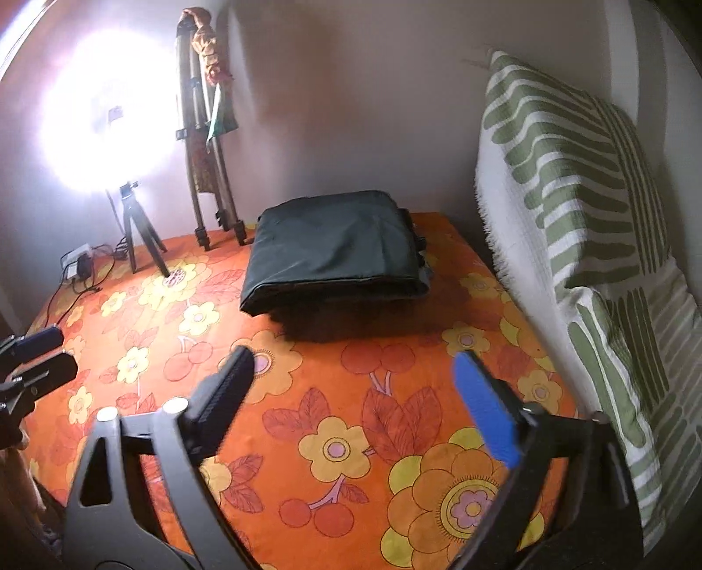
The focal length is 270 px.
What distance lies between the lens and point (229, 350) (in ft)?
1.019

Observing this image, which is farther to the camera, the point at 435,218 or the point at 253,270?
the point at 435,218

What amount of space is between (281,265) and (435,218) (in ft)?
1.275

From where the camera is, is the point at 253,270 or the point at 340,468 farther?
the point at 253,270

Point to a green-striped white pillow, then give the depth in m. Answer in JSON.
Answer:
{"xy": [579, 211], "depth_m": 0.292}

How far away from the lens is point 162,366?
0.930 ft

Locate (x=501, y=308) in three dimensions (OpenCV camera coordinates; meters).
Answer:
(0.222, 0.044, 0.358)

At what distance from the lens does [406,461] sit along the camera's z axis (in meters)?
0.206

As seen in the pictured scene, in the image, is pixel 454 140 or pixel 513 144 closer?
pixel 513 144

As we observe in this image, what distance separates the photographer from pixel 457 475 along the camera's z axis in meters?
0.187

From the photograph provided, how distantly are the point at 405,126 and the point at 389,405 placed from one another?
1.627ft

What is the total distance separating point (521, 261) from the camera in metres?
0.397

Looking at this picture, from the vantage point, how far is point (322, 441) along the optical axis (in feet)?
0.738

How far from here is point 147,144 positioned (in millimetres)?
412

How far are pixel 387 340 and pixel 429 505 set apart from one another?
0.661ft

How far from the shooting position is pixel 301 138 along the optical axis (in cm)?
48.0

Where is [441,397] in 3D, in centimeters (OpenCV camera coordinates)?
(9.5, 12.6, 25.8)

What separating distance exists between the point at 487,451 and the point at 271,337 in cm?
28.3
